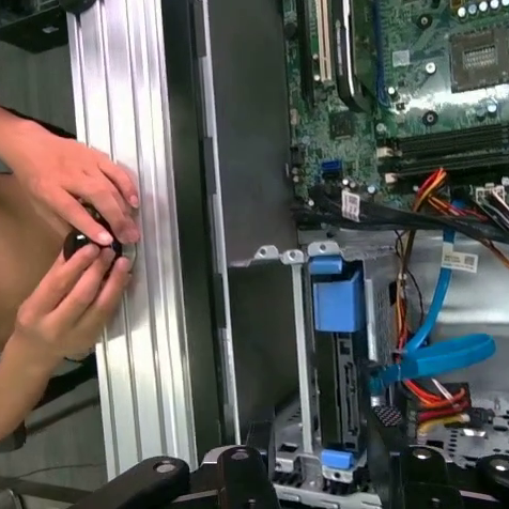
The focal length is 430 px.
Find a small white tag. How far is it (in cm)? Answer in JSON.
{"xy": [456, 261], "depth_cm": 29.3}
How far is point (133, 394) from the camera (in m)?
0.51
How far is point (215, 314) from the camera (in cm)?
24.0
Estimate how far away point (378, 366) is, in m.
0.24
